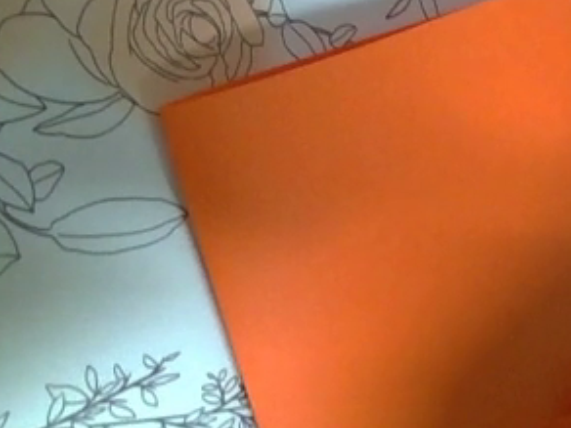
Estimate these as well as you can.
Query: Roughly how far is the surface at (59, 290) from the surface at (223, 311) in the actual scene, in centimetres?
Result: approximately 2.7 centimetres
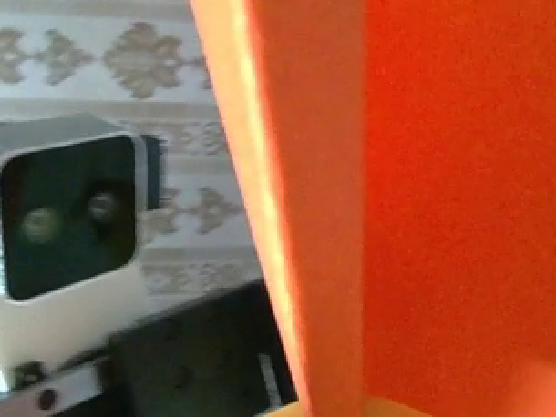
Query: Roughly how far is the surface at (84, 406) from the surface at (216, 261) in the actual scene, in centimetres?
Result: approximately 49.2 centimetres
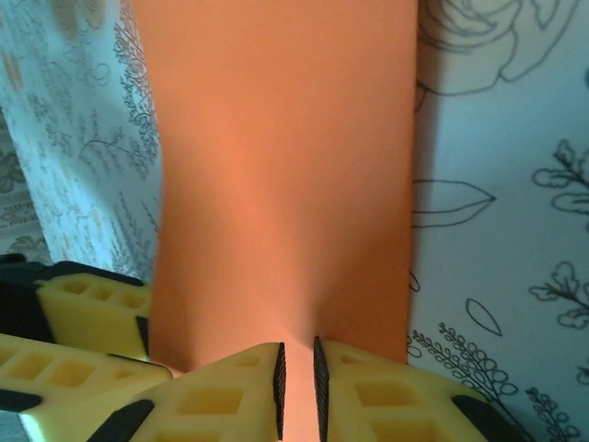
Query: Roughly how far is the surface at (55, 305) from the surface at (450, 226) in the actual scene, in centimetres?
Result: approximately 14.6 centimetres
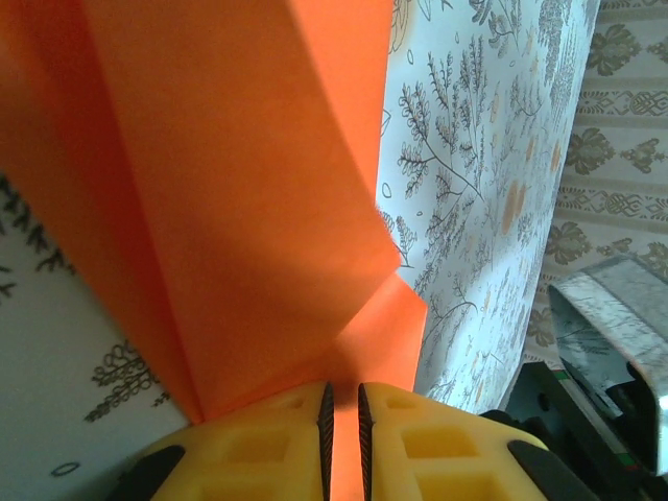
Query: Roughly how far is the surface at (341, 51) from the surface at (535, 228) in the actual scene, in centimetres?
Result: approximately 41.2 centimetres
